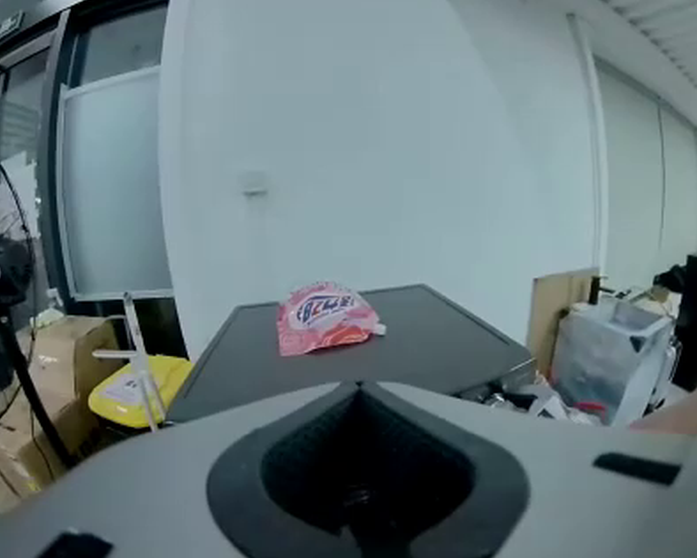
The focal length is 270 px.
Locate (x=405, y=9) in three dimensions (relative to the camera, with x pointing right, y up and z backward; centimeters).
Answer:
(24.8, 119.0, -83.2)

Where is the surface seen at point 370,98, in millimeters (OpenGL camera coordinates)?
(85, 720, -923)

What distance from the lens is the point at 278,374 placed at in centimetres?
43.2

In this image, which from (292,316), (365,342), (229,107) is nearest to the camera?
(365,342)

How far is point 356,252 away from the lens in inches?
42.05

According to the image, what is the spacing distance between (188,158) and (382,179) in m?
0.770

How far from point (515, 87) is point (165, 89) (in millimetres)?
1599

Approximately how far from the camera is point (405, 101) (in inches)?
37.28

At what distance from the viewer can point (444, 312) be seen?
618 mm

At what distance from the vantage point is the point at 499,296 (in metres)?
1.234

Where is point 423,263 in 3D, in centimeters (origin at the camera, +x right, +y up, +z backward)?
(32.6, 6.7, -112.5)

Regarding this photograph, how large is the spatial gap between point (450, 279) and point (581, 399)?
102.5 centimetres

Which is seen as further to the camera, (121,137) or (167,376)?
(121,137)

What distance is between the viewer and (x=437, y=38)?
888mm

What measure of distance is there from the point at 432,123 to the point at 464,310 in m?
0.831

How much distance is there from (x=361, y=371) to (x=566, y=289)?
59.38 inches

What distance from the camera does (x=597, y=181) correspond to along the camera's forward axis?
3.947 feet

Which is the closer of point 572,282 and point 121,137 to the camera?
point 121,137

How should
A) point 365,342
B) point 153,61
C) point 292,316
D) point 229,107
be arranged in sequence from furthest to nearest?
point 153,61, point 229,107, point 292,316, point 365,342

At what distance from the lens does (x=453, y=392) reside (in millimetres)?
343

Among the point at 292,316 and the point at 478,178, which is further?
the point at 478,178

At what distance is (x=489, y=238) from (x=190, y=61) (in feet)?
4.953

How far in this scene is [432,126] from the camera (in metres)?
0.988
